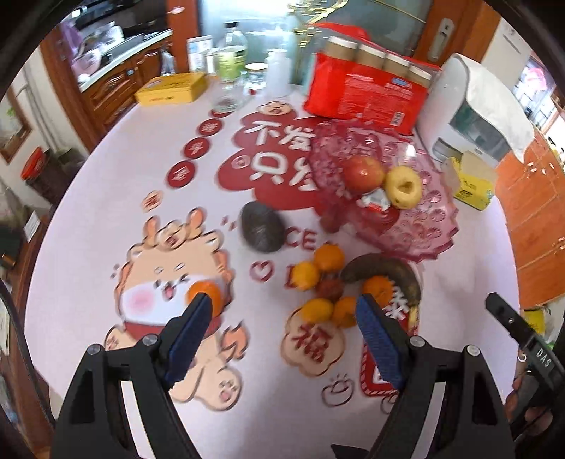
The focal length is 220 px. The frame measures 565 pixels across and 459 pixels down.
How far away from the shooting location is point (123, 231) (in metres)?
0.280

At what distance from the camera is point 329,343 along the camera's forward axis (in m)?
0.248

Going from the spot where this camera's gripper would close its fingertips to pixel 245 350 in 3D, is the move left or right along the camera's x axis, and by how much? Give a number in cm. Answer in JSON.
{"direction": "left", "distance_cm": 4.3}

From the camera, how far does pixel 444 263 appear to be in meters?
0.312

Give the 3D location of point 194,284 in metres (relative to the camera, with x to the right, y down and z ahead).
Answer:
(-0.100, 0.052, 0.234)

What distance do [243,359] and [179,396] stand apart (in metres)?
0.104

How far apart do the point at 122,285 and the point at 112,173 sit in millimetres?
240

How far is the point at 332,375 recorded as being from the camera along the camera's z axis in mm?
230

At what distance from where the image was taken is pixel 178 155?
352 mm

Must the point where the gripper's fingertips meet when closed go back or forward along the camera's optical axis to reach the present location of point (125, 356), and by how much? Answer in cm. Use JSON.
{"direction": "back", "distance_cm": 7.1}

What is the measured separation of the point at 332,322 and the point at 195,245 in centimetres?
21.0

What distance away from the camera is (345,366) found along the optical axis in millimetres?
236

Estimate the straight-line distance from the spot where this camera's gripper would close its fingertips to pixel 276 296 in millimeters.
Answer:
142

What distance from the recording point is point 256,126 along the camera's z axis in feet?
1.311

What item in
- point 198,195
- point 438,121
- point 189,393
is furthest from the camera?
point 438,121

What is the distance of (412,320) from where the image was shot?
25.5 cm

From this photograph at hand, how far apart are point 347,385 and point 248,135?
448 millimetres

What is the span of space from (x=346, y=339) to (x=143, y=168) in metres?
0.443

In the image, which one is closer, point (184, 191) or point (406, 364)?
point (406, 364)

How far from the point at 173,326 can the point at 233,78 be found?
56.7 centimetres

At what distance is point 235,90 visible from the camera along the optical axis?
395mm

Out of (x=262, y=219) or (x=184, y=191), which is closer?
(x=262, y=219)

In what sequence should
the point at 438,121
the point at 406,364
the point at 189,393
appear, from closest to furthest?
the point at 406,364, the point at 189,393, the point at 438,121

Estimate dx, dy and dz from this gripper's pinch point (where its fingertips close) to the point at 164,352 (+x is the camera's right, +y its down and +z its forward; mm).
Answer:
(-44, 8, -65)

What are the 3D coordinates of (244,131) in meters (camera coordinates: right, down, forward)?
(-0.074, -0.216, 0.390)

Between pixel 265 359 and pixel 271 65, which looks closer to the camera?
pixel 265 359

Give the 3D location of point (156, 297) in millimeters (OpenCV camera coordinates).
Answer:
(-165, 78, 248)
